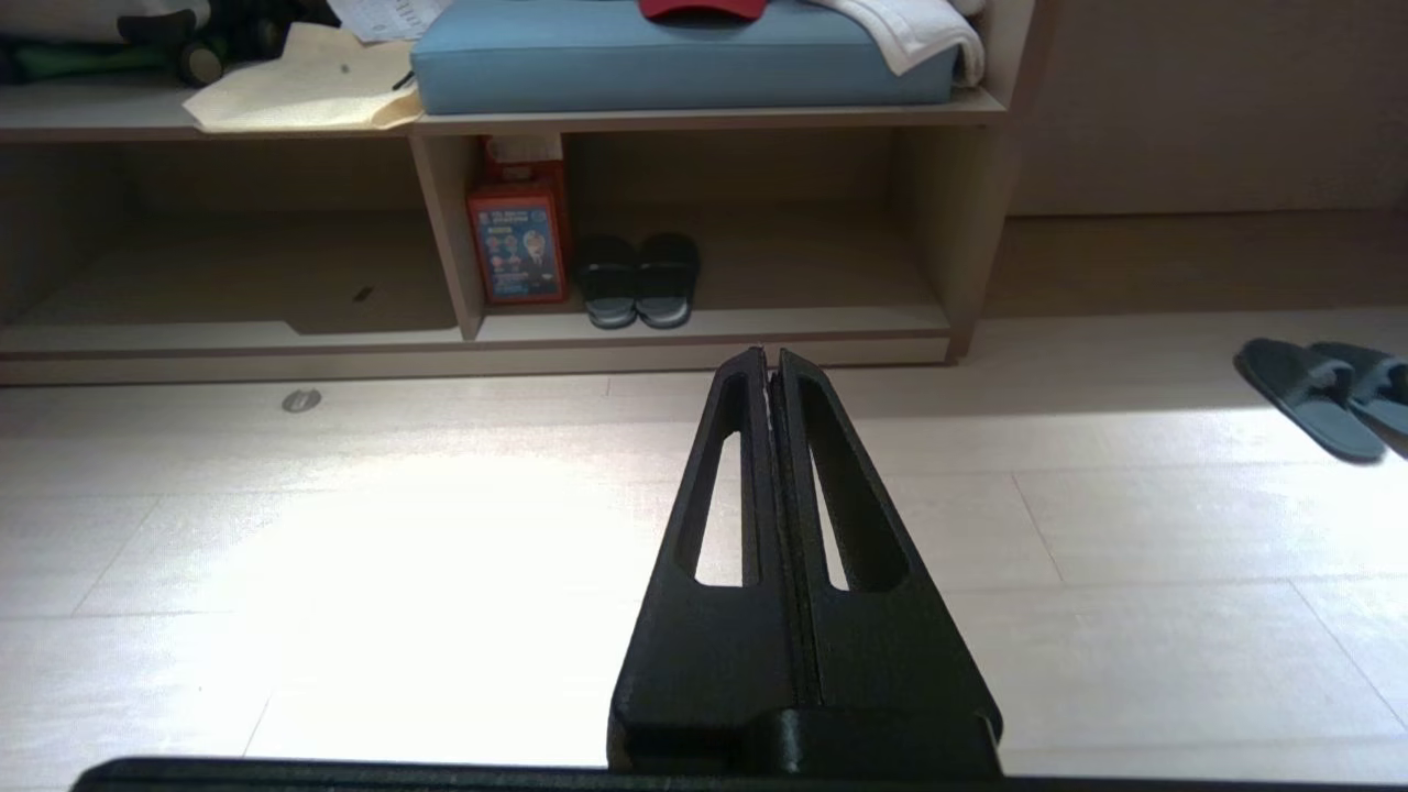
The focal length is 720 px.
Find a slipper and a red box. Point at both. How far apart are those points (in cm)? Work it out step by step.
Slipper: at (1302, 381), depth ≈ 110.3 cm
Red box: at (510, 207), depth ≈ 112.6 cm
Gap across the image ≈ 126.6 cm
Depth gap = 112.6 − 110.3 = 2.3 cm
Total distance = √(gap across the image² + depth gap²) = √(126.6² + 2.3²) = 126.6 cm
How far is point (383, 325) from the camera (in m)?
1.198
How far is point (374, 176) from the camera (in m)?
1.467
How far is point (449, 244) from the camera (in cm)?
105.3
